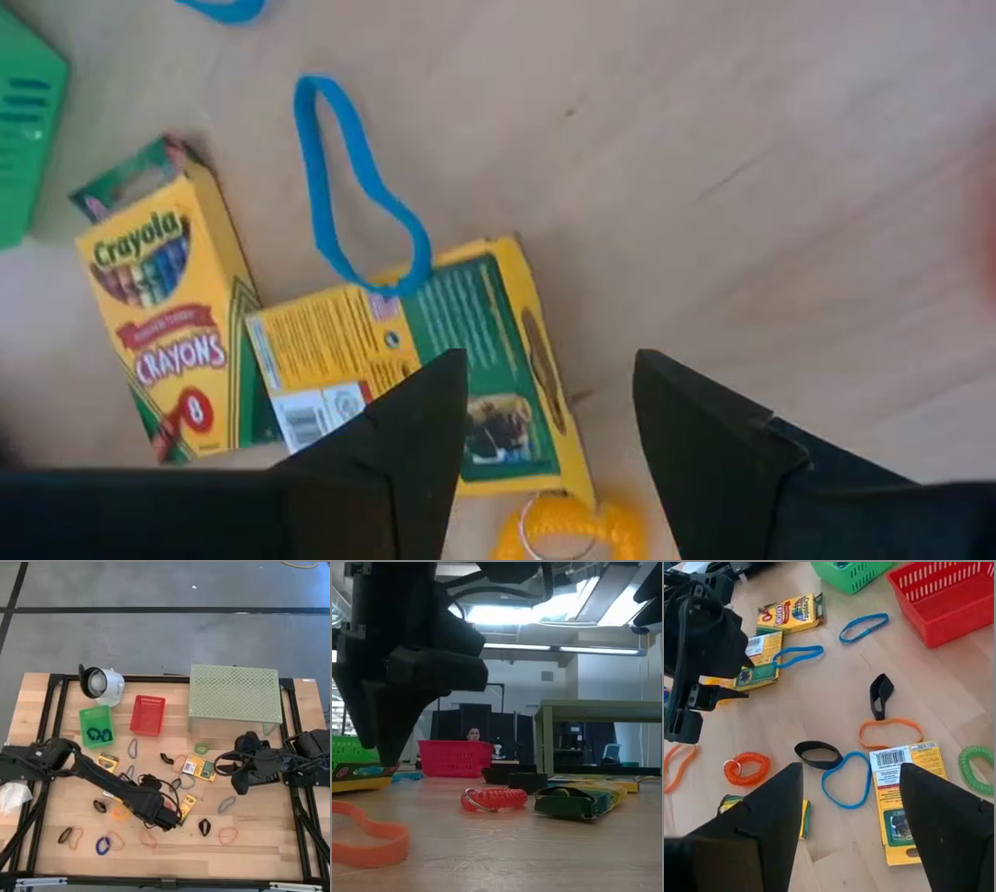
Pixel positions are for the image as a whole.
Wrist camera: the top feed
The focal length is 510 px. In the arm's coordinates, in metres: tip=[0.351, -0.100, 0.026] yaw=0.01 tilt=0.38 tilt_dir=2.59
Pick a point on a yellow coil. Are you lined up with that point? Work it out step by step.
Yellow coil: at (562, 528)
Where the gripper would land: (577, 336)
Offset right in the picture ≈ -0.003 m
Offset up in the picture ≈ -0.057 m
Picture right, in the arm's axes = (cos(yaw), sin(yaw)) = (cos(0.01), sin(0.01)) = (1.000, 0.010)
Picture up, in the arm's axes = (-sin(yaw), cos(yaw)) = (-0.010, 1.000)
Move = offset right * picture right + offset up * picture up = -0.003 * (1.000, 0.010) + (-0.057) * (-0.010, 1.000) = (-0.002, -0.057) m
Target = tip + move = (0.351, -0.100) + (-0.002, -0.057) = (0.349, -0.157) m
Length of the move = sqrt((-0.002)^2 + (-0.057)^2) = 0.057 m
Lined up (within 0.02 m)? 0.057 >= 0.02, so no
